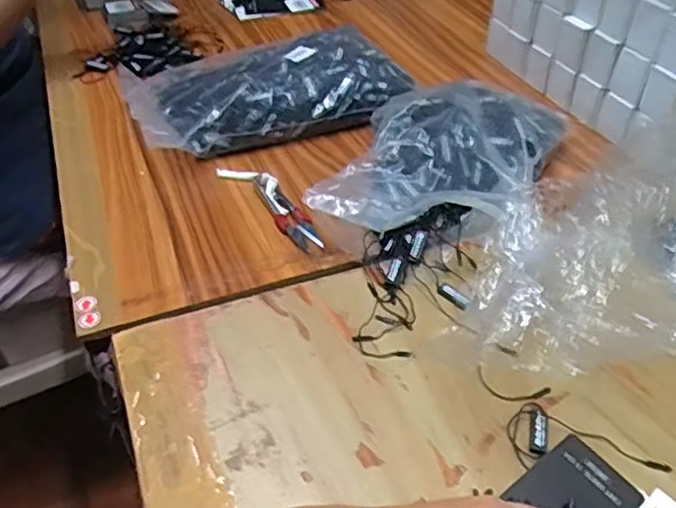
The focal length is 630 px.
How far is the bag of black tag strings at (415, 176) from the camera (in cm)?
51.9
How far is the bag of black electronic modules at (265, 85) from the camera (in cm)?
64.3
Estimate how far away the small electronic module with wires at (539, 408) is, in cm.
36.8
